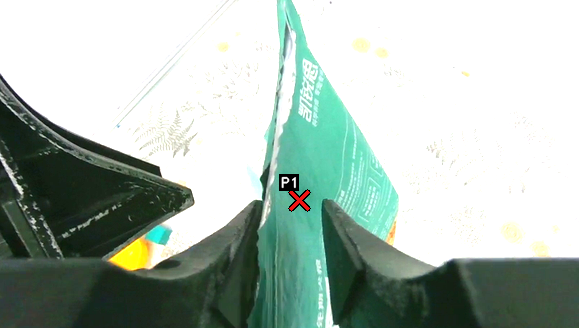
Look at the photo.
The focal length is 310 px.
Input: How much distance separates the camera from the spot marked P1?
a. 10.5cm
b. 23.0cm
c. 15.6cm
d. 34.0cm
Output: c.
